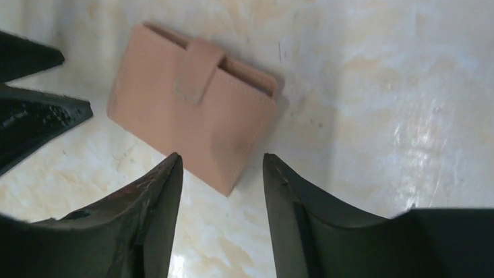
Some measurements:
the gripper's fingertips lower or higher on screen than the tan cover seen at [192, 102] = Lower.
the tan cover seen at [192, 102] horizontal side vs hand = Left.
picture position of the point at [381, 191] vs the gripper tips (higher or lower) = Lower.
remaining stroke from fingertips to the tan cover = 1.7 inches.
